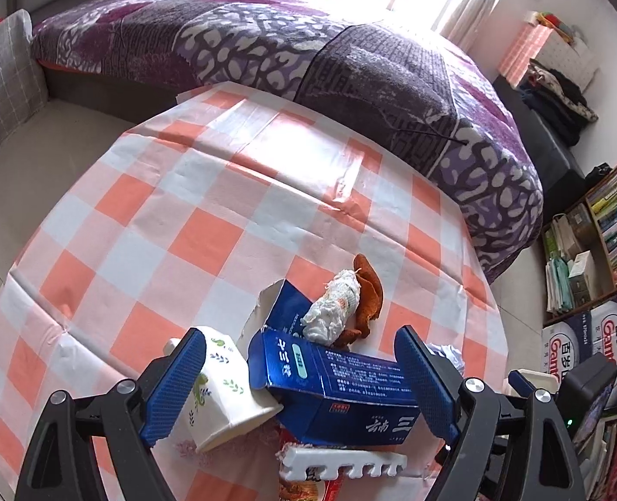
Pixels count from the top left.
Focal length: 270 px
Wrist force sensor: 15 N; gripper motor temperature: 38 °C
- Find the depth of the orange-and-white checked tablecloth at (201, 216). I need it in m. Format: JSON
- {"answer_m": 0.254}
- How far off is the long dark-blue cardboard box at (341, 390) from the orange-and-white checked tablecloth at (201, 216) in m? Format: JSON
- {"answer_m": 0.205}
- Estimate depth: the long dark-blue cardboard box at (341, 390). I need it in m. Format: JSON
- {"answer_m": 0.158}
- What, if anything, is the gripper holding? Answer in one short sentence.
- The gripper isn't holding anything.
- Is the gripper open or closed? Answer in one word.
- Open
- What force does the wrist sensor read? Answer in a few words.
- 15 N
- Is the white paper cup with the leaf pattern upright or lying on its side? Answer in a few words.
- Lying on its side
